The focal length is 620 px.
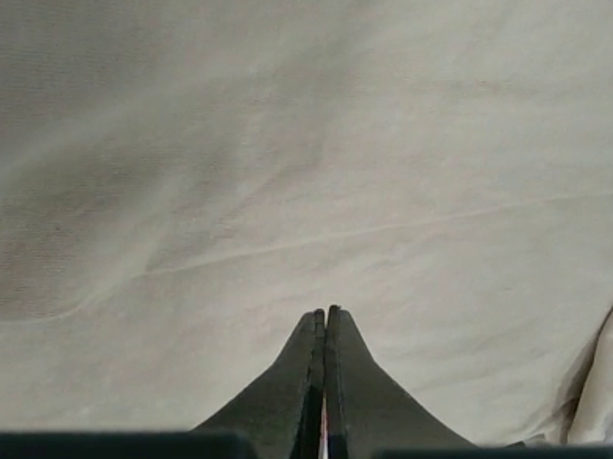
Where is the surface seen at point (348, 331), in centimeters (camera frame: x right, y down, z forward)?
(0.9, 2.1, 12.7)

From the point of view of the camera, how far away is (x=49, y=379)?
18.9 cm

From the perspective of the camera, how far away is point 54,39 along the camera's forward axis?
113 mm

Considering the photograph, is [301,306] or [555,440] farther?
[555,440]

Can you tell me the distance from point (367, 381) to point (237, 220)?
0.294 ft

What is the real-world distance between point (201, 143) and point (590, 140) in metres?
0.141

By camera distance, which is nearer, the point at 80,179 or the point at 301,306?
the point at 80,179

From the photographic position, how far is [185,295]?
0.625 feet

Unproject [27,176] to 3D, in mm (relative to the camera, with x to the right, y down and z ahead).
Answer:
(-63, -12, 141)

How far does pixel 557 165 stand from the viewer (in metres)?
0.221

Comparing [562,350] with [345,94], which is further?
[562,350]

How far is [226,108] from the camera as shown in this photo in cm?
15.3

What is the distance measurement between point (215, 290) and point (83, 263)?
44 millimetres

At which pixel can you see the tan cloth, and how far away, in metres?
(293, 102), 0.159 metres

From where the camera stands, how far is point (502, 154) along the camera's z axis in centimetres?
20.4

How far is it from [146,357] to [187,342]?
1.4 cm

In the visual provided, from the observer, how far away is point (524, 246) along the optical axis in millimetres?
261

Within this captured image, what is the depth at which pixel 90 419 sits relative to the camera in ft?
0.692
